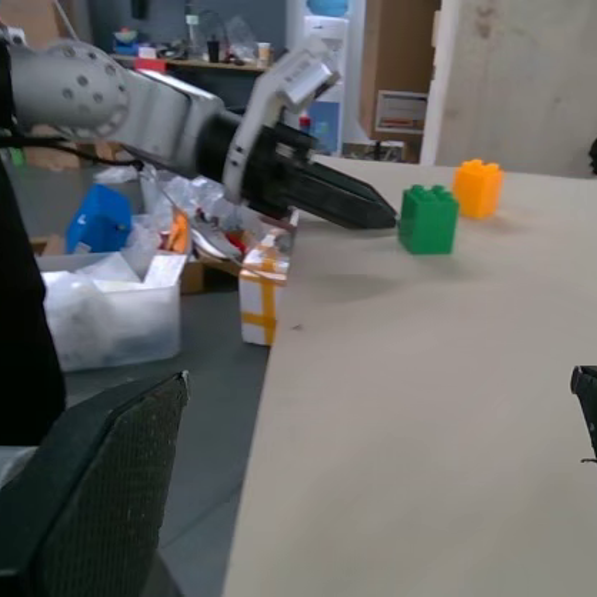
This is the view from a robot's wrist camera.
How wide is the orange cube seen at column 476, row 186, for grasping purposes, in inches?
1.5 in

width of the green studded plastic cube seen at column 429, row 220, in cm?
4.0 cm

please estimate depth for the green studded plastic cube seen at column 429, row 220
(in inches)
15.2 in

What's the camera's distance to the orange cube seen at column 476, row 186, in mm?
477 mm

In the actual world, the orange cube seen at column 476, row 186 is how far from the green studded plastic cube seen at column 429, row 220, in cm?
11.4 cm

